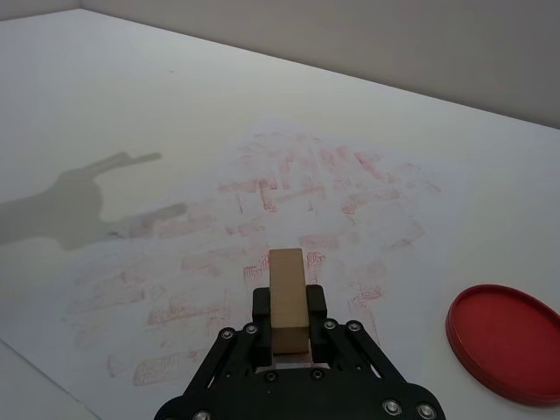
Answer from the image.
Operator: Can you tell how far pixel 189,172 is from the camera, in centimeters?
Robot: 28.9 centimeters
Operator: Can you tell how far pixel 45,110 is from the camera, in centimeters?
Robot: 36.8 centimeters
Operator: Can you tell how far pixel 456,267 is from the camera, in centimeters?
Robot: 22.2 centimeters
Operator: Can you tell how far the stamp at 287,293 is from the camera, in centimeters?
Robot: 16.1 centimeters
Operator: Can you tell how far the paper at 289,192 is from the camera, in centimeters?
Robot: 27.3 centimeters
